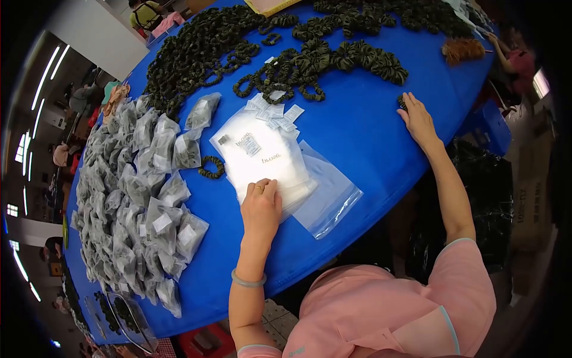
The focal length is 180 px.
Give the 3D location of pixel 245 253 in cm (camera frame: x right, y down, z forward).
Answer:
(-7.3, 13.2, 31.5)

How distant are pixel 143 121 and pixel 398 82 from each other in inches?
31.60

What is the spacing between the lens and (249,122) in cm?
44.4

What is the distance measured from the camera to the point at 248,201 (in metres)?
0.33

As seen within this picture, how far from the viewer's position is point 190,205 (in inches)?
17.08

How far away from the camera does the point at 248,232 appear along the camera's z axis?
1.055 feet

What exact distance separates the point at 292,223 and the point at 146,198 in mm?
409

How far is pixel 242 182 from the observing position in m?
0.41

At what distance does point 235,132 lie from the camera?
17.70 inches

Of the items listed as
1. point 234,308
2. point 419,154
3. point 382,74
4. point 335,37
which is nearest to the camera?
point 234,308

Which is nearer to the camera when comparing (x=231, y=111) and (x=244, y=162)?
(x=244, y=162)

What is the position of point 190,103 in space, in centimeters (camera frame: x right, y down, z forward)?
(-32.3, -26.7, 52.4)

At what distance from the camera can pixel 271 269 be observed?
37.8 centimetres

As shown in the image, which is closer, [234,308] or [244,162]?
[234,308]

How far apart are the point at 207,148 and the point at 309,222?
32.7 centimetres

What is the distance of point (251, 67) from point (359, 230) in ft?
1.82

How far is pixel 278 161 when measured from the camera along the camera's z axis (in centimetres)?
40.2

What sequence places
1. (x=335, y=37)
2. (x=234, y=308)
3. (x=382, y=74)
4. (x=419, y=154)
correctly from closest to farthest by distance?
(x=234, y=308), (x=419, y=154), (x=382, y=74), (x=335, y=37)

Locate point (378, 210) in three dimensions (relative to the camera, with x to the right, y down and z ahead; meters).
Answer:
(0.202, 0.062, 0.354)

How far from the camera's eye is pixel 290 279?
363mm

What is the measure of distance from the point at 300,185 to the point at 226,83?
39.9 centimetres

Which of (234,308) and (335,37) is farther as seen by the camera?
(335,37)

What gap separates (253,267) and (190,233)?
19.6 centimetres
